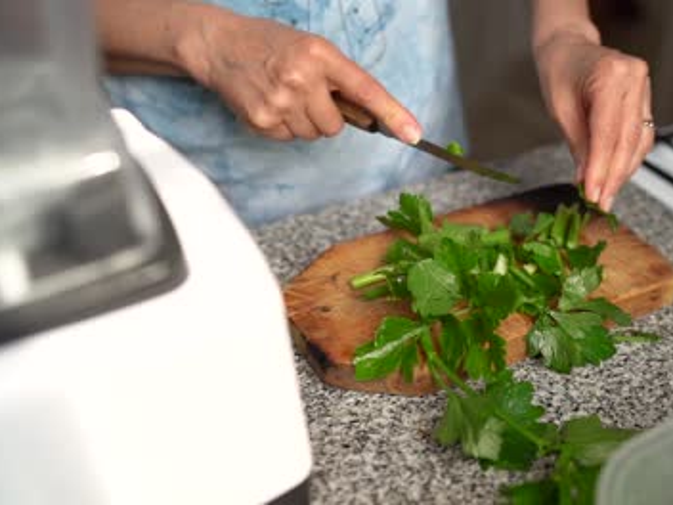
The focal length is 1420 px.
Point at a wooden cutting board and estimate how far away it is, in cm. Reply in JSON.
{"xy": [360, 320], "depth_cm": 101.5}
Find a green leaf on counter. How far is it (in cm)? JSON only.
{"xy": [498, 423], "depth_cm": 90.6}
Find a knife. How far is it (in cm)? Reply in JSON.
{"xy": [421, 146], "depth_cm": 105.2}
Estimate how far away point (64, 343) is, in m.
0.750
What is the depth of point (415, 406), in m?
0.975
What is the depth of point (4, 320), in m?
0.738
